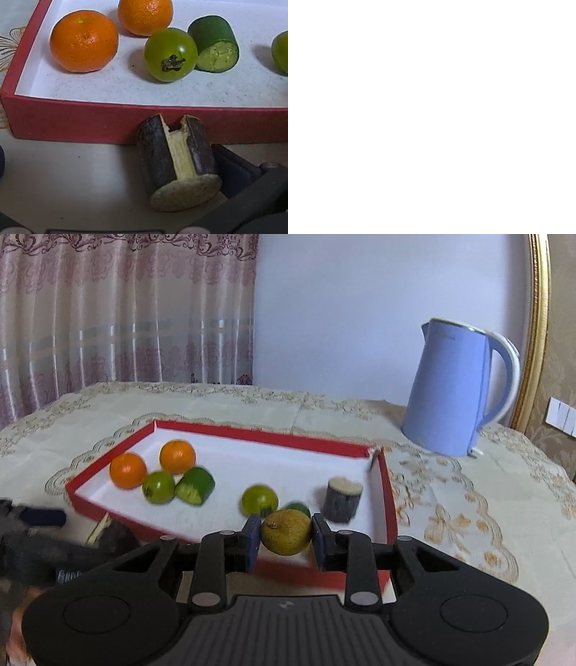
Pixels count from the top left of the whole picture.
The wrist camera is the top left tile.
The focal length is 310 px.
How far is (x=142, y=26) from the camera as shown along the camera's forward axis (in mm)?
223

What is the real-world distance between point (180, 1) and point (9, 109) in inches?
8.21

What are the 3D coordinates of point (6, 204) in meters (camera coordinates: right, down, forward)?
(-0.064, 0.044, 0.132)

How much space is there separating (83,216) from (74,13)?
128mm

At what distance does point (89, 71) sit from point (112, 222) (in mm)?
104

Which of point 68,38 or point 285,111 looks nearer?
point 285,111

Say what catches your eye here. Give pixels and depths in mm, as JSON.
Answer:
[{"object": "red tray", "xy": [69, 122], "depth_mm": 148}]

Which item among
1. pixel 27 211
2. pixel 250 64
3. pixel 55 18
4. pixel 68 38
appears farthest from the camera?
pixel 55 18

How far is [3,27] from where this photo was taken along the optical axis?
23.7cm

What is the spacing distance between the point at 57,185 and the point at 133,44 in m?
0.128

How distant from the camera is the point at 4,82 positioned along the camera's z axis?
5.56 inches

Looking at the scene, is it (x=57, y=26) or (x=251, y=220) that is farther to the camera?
(x=57, y=26)

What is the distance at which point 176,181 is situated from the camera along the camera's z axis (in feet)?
0.394

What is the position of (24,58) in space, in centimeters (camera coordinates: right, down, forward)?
(-7.2, -3.4, 17.2)

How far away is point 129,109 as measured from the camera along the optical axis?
0.463 ft

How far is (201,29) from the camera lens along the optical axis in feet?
0.662

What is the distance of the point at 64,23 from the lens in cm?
18.4

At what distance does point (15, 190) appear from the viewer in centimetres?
13.8
